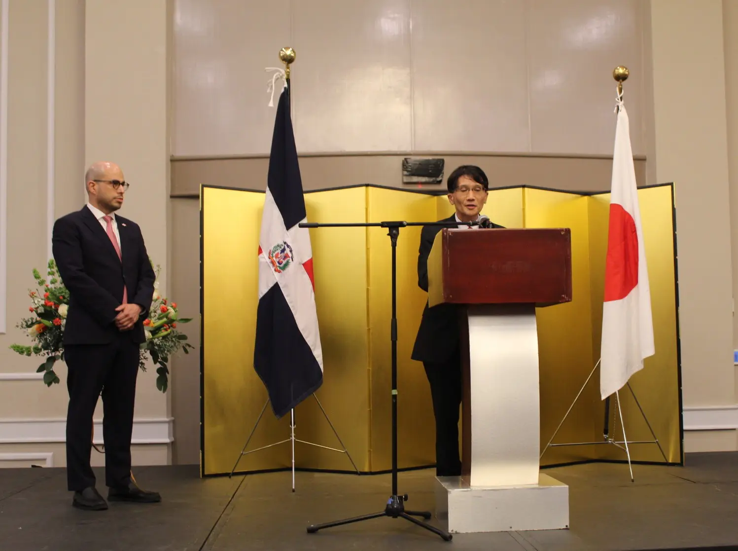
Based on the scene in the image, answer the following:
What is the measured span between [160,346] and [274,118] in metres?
1.90

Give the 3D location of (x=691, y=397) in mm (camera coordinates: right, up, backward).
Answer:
(2303, -870, -5164)

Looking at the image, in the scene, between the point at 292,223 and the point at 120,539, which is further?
the point at 292,223

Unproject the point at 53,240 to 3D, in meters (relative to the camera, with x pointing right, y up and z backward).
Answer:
(-1.52, 0.17, -3.49)

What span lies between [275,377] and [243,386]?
0.41m

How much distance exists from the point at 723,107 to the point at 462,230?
3.50 meters

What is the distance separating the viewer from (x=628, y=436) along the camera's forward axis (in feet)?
14.7

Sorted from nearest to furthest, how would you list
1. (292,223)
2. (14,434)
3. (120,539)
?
(120,539), (292,223), (14,434)

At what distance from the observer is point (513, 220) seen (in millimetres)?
4438

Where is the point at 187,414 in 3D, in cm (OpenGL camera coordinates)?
(-129, -98, -512)

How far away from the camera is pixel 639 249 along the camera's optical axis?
4.11 meters

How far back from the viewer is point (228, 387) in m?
4.39

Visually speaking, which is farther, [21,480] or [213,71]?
[213,71]

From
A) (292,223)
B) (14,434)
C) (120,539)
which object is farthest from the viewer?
(14,434)

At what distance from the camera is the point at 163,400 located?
497cm

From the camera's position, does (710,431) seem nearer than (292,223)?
No

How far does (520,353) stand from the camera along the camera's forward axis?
292 cm

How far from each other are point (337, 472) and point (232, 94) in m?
2.75

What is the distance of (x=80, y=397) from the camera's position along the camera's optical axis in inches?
136

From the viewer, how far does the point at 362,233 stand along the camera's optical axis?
4.43 metres

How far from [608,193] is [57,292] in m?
3.32

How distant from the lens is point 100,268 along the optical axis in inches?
140

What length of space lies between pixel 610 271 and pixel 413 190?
51.1 inches
